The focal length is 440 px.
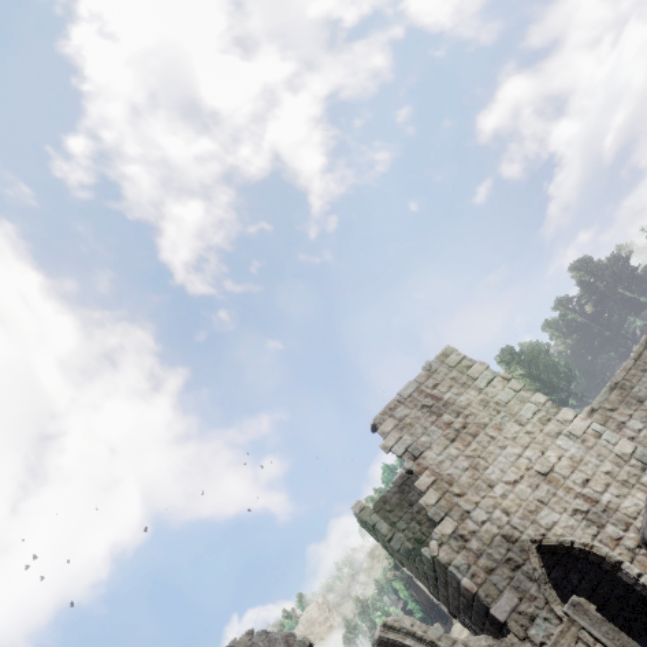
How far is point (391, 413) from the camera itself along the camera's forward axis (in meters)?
14.4

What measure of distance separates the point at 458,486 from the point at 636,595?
25.9 feet

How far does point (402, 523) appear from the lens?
17185 millimetres

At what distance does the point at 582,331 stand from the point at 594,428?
5865 centimetres

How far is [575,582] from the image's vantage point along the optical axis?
14.6 m

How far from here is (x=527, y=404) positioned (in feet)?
44.5

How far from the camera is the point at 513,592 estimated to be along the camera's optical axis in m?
10.3

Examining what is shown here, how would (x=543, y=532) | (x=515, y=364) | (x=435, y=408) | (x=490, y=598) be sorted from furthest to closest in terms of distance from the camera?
(x=515, y=364) > (x=435, y=408) > (x=543, y=532) > (x=490, y=598)

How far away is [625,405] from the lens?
14011 mm

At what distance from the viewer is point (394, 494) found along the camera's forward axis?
18060 mm

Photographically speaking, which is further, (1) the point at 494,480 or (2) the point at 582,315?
(2) the point at 582,315

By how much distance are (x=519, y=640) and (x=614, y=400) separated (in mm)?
8228

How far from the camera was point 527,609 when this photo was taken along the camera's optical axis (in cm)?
998

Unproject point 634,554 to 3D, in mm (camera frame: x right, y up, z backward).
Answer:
(7442, -5589, -10299)

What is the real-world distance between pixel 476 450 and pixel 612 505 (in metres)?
3.48

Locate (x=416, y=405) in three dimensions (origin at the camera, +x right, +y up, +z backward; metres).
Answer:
(3.09, -2.80, -14.44)

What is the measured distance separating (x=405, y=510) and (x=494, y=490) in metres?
6.43

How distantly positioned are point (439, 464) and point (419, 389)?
279cm

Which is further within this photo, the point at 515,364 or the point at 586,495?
the point at 515,364

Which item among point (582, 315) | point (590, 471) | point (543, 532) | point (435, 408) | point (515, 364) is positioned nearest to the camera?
point (543, 532)

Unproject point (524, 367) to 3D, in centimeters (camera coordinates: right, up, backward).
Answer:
(2234, -515, -4905)

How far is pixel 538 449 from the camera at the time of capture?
12552mm

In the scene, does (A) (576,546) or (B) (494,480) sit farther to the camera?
(B) (494,480)
